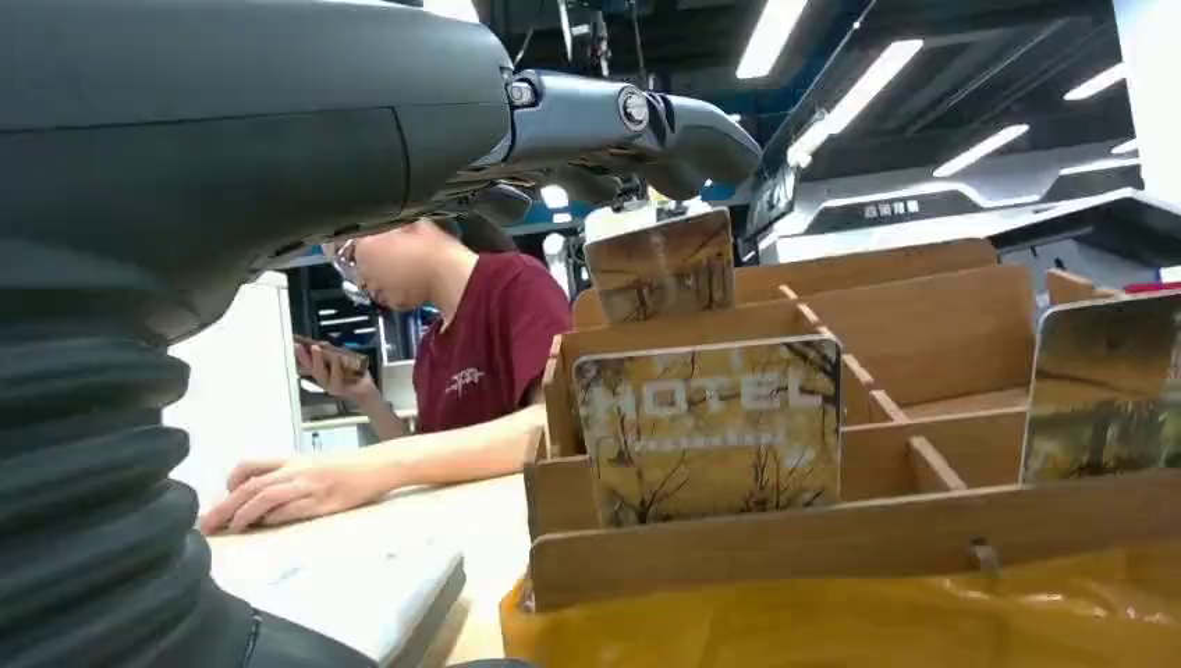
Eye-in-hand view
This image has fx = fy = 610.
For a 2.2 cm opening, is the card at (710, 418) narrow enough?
No.

